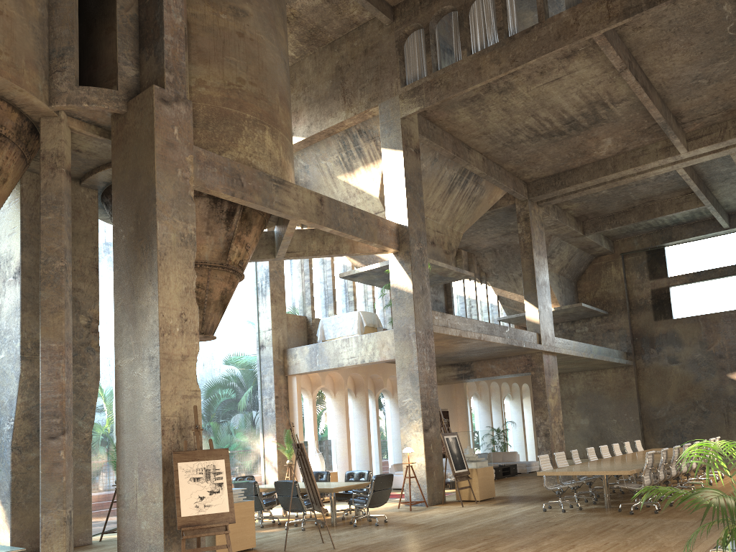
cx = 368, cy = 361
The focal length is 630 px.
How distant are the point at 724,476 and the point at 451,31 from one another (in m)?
14.1

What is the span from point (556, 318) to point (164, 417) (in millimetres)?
22612

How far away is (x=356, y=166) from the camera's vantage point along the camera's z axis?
16569mm

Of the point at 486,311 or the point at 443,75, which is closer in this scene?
the point at 443,75

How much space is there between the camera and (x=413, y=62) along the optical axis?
14.8 metres

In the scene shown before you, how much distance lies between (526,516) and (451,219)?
35.7ft

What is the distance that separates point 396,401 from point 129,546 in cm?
1316

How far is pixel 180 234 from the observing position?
860cm

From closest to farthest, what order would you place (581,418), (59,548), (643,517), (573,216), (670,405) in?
(59,548) < (643,517) < (573,216) < (670,405) < (581,418)

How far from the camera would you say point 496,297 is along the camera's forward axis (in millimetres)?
27488

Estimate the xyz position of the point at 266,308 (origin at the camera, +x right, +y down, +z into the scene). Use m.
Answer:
(-2.74, -1.42, 17.03)

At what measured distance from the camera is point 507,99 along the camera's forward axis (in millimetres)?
15117

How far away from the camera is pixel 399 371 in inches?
558

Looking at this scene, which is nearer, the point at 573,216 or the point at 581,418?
the point at 573,216

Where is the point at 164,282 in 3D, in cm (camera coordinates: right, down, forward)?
(-267, -103, 831)

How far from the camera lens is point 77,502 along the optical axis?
35.8 ft

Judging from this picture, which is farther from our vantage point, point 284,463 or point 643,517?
point 284,463

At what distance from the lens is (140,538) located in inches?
321

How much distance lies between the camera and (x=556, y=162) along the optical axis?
19.0m

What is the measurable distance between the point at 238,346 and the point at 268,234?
47.0 m

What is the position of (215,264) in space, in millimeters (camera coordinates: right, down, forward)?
(-2803, -1780, 11645)

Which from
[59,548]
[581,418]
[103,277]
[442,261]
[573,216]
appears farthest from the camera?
[103,277]

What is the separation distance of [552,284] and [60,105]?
21.2 metres
